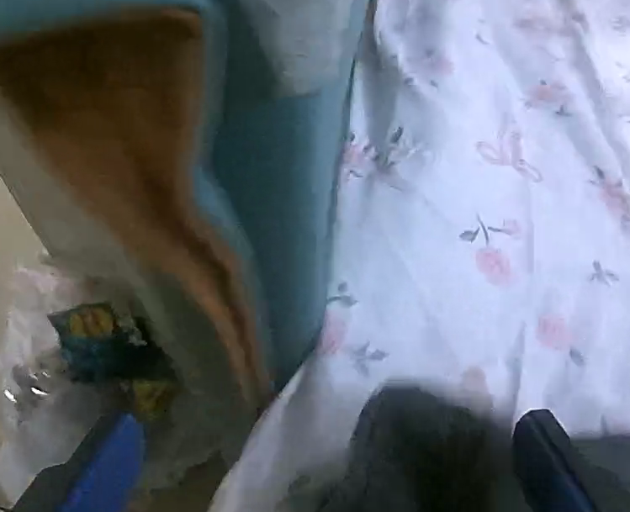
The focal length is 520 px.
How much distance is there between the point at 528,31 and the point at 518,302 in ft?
0.955

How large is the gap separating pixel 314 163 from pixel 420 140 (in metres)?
0.149

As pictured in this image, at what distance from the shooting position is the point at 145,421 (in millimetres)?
568

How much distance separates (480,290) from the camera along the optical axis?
226 mm

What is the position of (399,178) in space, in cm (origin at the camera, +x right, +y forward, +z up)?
(4.2, 25.5, 3.9)

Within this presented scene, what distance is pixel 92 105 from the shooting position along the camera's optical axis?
9.2 centimetres

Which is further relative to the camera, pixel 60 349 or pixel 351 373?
pixel 60 349

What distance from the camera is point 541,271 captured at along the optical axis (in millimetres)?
239

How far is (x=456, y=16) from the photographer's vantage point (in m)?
0.377

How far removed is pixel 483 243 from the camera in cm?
24.1

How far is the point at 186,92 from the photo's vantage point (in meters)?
0.090

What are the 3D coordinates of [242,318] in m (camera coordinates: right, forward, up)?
(-0.023, 0.164, -0.020)

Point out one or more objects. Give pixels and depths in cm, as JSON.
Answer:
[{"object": "teal fleece", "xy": [256, 139], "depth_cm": 11.4}, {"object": "white sheet", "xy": [618, 173], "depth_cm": 29.3}]

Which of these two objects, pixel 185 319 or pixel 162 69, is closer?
pixel 162 69

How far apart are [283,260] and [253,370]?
57mm

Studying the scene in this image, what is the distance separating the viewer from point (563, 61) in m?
0.370

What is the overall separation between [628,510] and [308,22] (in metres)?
0.114

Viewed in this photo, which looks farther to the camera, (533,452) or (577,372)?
(577,372)
